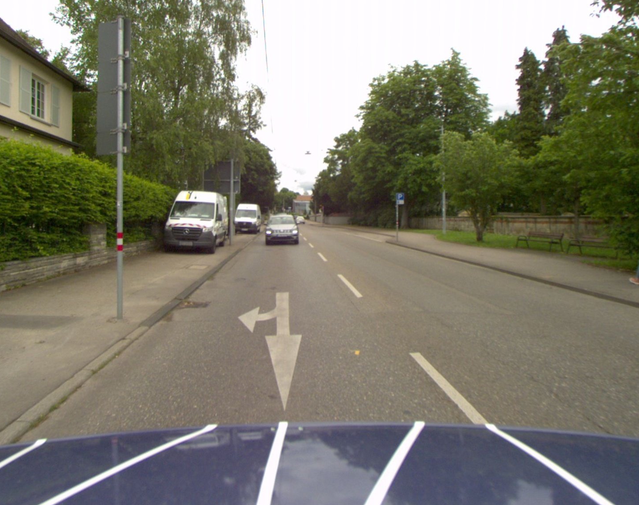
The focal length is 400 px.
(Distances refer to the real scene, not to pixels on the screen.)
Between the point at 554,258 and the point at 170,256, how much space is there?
15.9 meters

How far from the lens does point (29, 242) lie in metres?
7.95

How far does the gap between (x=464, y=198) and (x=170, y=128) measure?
15213 mm

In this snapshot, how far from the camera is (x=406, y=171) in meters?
39.9

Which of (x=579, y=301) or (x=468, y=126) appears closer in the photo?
(x=579, y=301)

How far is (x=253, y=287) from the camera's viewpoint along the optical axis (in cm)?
960

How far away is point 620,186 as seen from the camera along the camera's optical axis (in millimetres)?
11181

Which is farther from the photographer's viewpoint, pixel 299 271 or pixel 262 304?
pixel 299 271

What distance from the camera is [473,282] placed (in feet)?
40.0

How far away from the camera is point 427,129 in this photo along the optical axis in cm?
3853

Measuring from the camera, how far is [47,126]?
15.3 metres

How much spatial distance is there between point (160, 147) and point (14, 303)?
37.1 feet

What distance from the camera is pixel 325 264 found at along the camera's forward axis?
14.9 meters

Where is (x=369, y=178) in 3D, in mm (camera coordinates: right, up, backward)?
(4922, 7636, -41290)

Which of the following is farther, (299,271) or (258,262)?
(258,262)

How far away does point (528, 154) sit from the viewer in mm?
40704

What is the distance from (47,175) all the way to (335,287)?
6851mm

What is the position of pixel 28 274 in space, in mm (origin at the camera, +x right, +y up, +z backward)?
(-5788, -435, -7564)

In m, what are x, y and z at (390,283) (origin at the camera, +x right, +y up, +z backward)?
(1.79, -0.77, -10.83)

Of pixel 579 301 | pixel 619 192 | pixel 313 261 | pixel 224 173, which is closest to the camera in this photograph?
pixel 579 301

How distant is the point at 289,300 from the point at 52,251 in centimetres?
586

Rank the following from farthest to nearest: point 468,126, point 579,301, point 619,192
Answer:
point 468,126
point 619,192
point 579,301

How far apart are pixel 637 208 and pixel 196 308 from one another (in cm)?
1156
